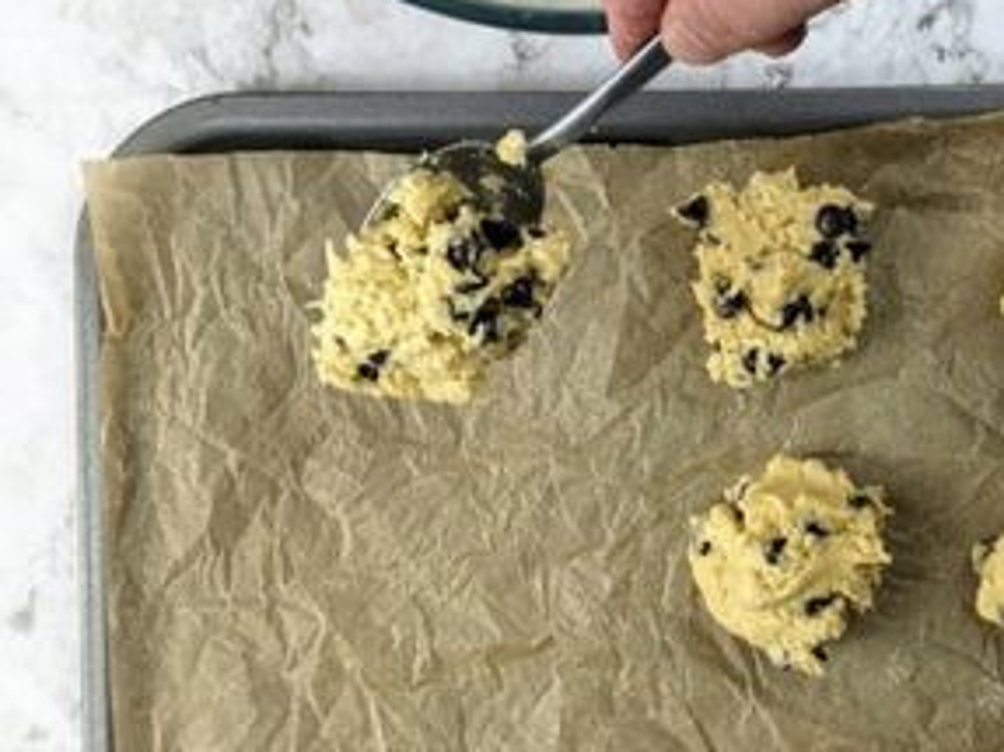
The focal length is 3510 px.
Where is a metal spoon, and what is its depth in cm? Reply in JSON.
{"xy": [529, 176], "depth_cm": 94.6}
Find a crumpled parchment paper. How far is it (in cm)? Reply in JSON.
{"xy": [571, 680], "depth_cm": 98.2}
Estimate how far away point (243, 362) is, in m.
0.980
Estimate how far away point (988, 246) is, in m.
0.986
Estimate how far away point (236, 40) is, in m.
1.007
